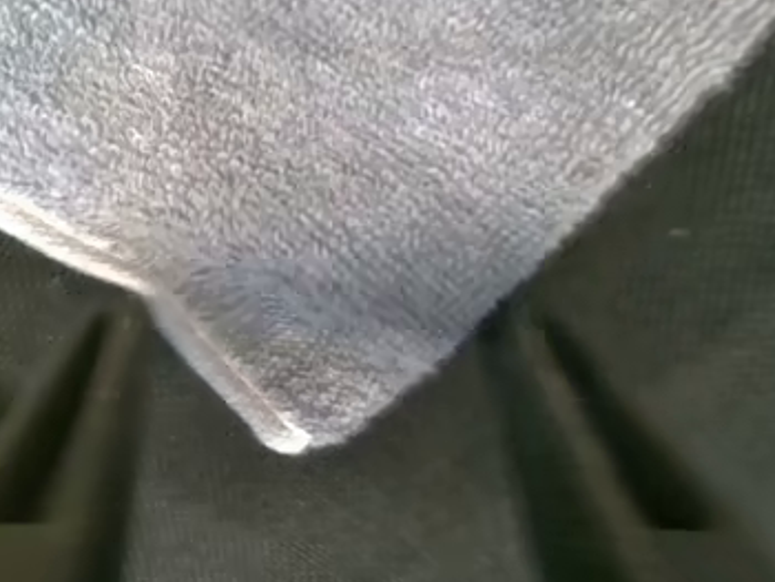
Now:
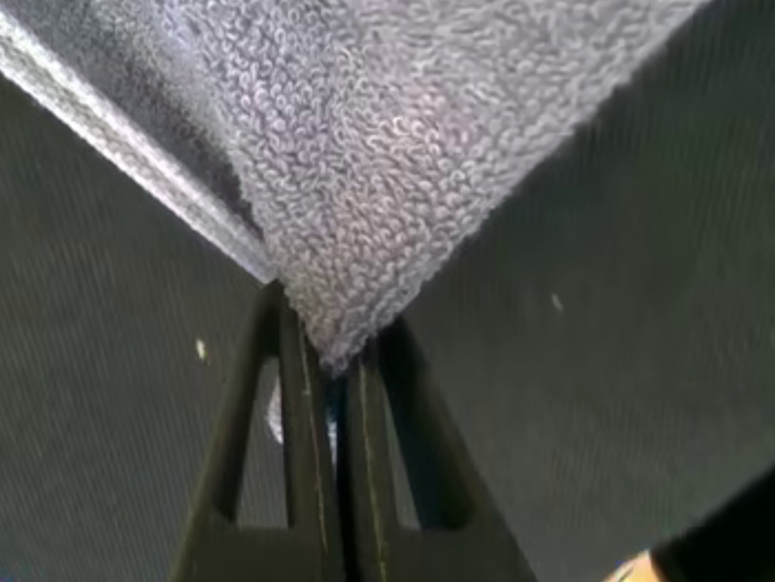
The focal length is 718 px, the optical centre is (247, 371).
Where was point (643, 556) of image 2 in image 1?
out of view
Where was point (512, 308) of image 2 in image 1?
out of view
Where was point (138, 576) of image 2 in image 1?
out of view
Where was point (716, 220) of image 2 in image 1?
out of view
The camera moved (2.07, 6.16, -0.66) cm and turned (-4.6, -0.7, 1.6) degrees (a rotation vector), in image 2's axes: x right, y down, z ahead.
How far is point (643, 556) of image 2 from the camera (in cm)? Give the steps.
In image 1: out of view, so can't triangulate
Depth by eye ≈ 18.8 cm
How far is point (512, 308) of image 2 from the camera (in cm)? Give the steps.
In image 1: out of view, so can't triangulate
Depth by eye ≈ 15.4 cm
